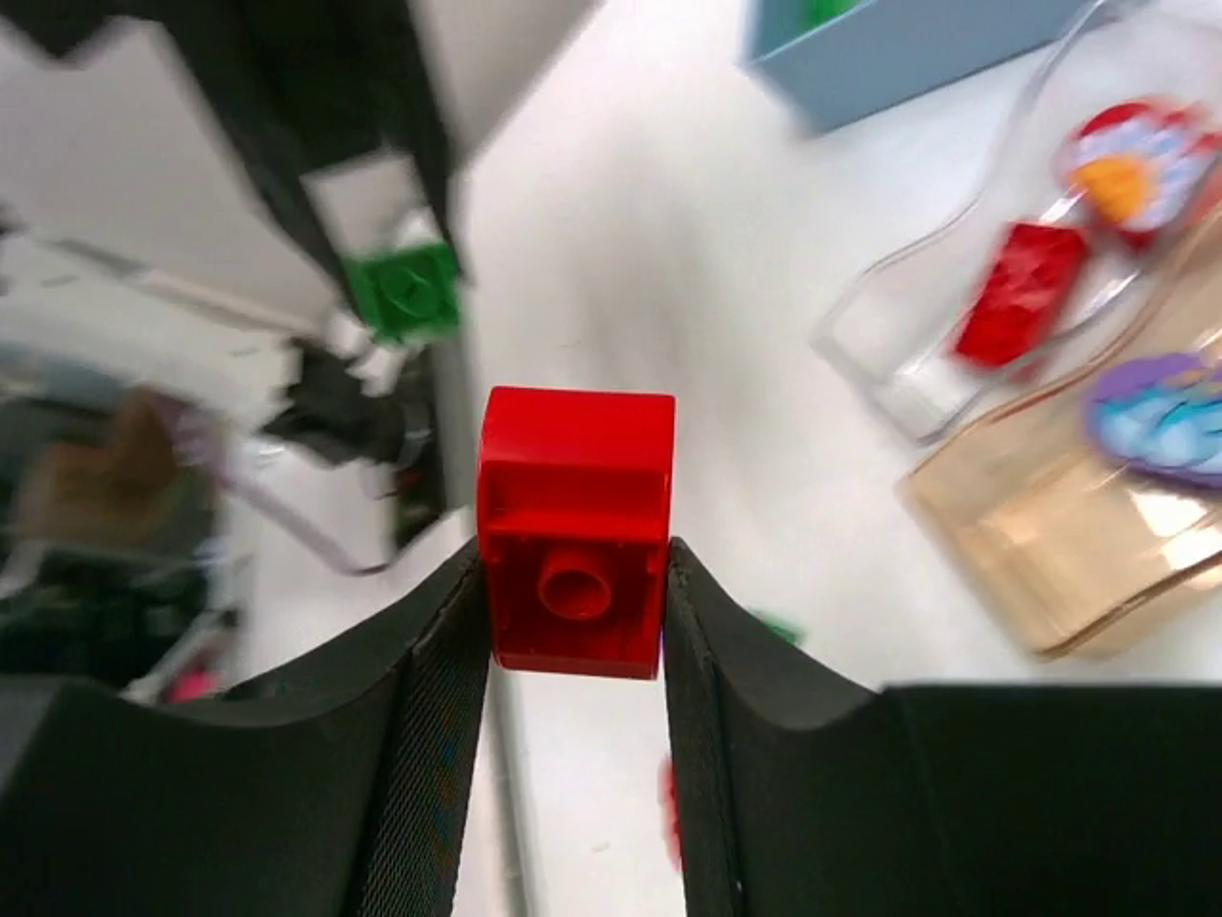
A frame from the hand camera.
How broad is the green stud @ (405, 291)? Give it in cm.
3.4 cm

